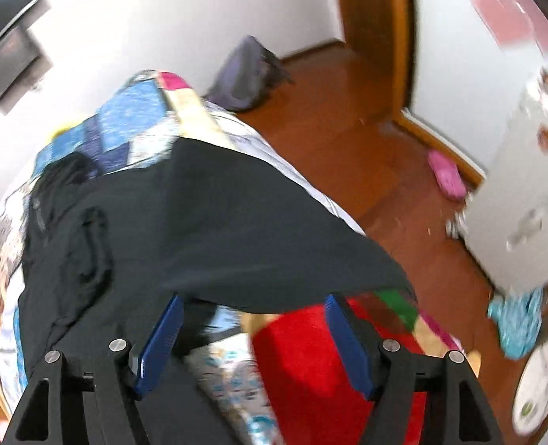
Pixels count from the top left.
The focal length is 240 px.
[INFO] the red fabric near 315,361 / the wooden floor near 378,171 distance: 0.865m
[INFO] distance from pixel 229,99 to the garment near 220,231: 1.154m
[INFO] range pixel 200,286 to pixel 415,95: 1.065m
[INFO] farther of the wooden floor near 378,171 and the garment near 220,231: the wooden floor
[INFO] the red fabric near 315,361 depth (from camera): 0.138m
